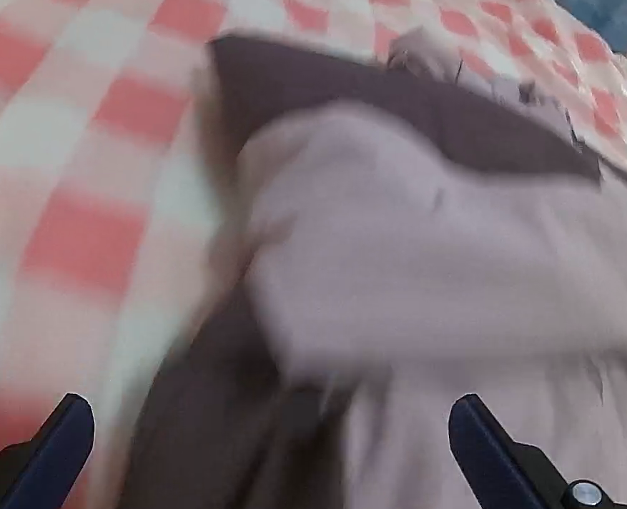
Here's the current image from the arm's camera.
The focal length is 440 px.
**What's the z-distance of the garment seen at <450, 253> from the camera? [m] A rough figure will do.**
0.19 m

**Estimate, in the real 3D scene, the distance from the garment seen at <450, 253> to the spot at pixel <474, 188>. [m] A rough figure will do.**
0.05 m

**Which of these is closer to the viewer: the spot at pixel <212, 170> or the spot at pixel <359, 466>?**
the spot at pixel <359, 466>

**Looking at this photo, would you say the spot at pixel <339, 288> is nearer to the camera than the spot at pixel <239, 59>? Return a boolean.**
true

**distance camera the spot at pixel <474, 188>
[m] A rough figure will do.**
0.21 m

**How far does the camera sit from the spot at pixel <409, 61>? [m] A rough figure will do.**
0.34 m

